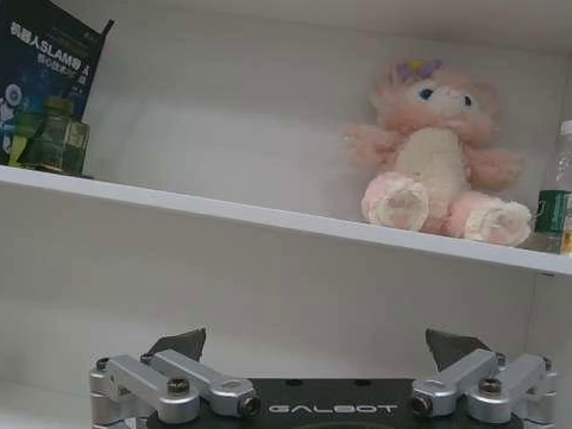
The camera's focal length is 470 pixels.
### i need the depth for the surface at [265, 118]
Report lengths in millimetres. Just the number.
766

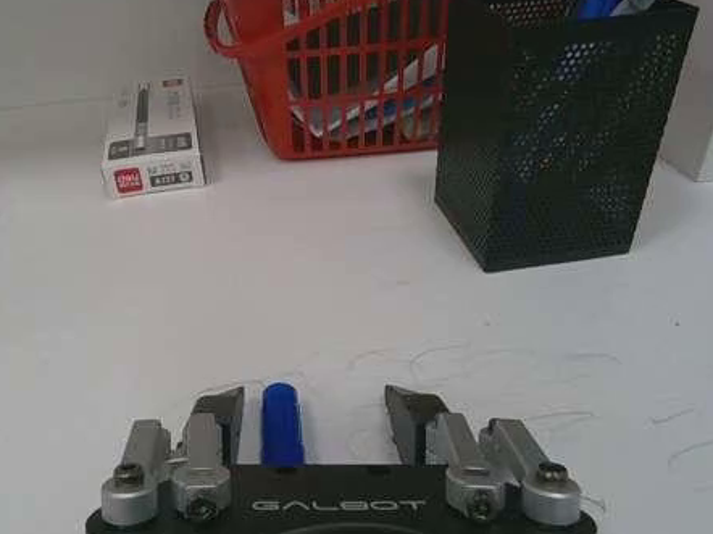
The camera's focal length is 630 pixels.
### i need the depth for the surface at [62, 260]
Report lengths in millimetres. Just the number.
308

